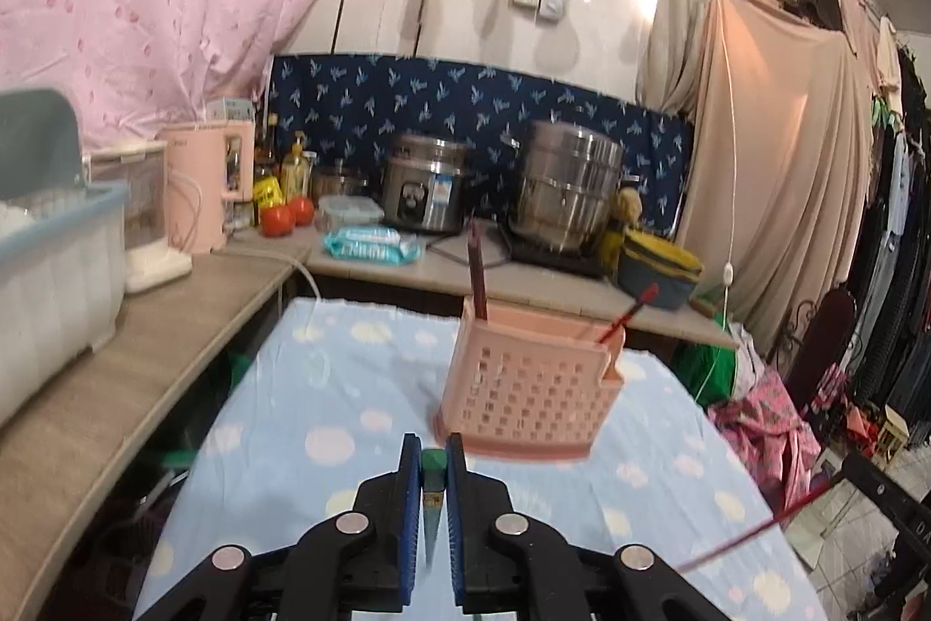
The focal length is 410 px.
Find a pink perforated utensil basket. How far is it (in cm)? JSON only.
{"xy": [532, 382], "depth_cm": 37.6}
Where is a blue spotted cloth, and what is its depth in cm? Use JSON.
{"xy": [323, 409], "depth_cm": 42.8}
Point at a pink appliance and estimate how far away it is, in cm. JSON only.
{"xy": [209, 156], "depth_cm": 58.8}
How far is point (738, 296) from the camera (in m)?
1.219
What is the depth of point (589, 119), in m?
1.119
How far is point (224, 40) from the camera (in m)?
0.763
